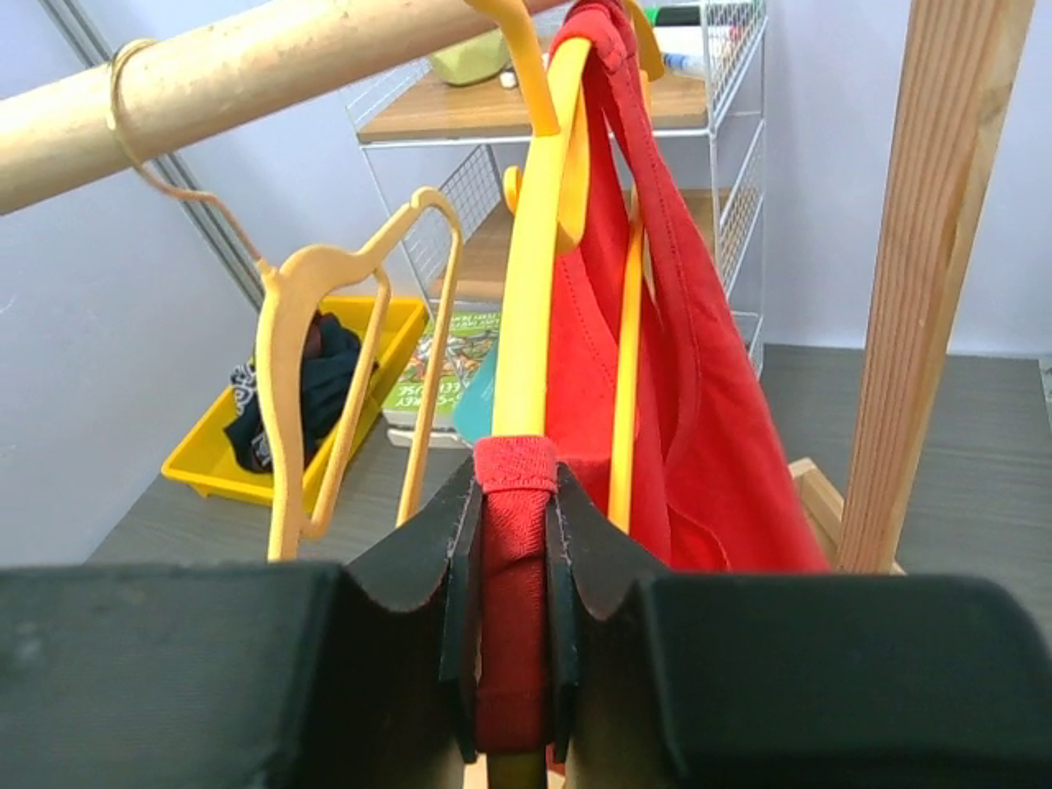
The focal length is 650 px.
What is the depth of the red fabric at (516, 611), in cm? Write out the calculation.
Real span: about 5.0 cm
Edges: (516, 438), (516, 750)
Apparent span = 750 - 438 = 312 px
Distance from the camera = focal length * real span / apparent span = 650 * 5.0 / 312 = 10.4 cm
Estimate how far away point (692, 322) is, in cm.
24.5
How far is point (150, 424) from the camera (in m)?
0.95
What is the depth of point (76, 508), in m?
0.86
